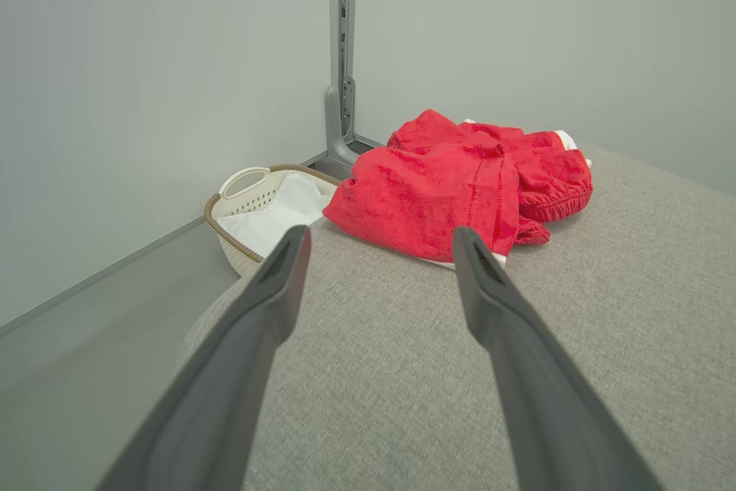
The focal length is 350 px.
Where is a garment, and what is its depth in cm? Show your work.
Pixel: (462, 180)
Edges: (351, 173), (580, 210)
Size in the image = √((580 − 351)² + (210 − 173)²) = 232 px
Real size ≈ 19.1 cm
Distance from the camera = focal length × real size ÷ size in the image = 350 × 19.1 ÷ 232 = 28.8 cm
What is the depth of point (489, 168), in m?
0.27
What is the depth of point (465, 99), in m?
0.78
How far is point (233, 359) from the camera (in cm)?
6.5
